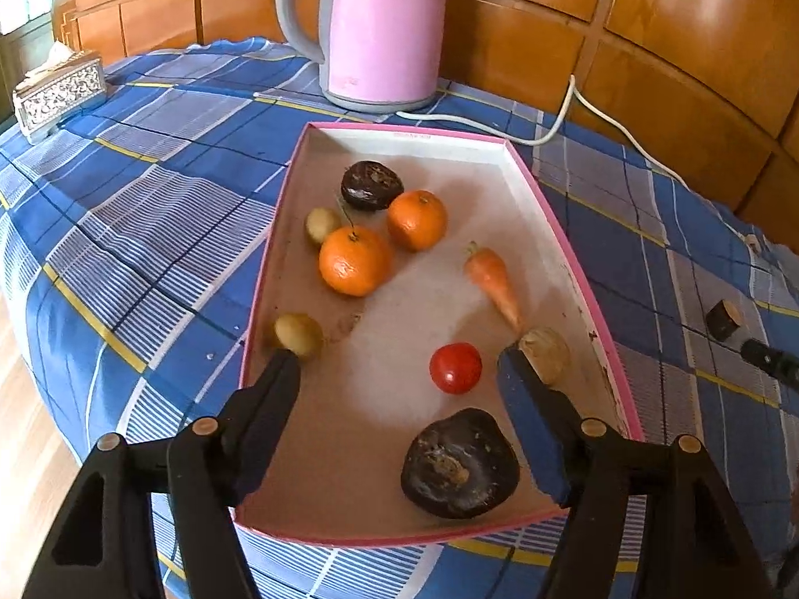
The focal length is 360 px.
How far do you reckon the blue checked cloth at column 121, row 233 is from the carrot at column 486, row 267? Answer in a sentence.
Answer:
Taking depth into account, the blue checked cloth at column 121, row 233 and the carrot at column 486, row 267 are 27 cm apart.
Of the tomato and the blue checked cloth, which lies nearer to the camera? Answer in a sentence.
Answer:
Looking at the tomato and the blue checked cloth, the camera sits closer to the tomato.
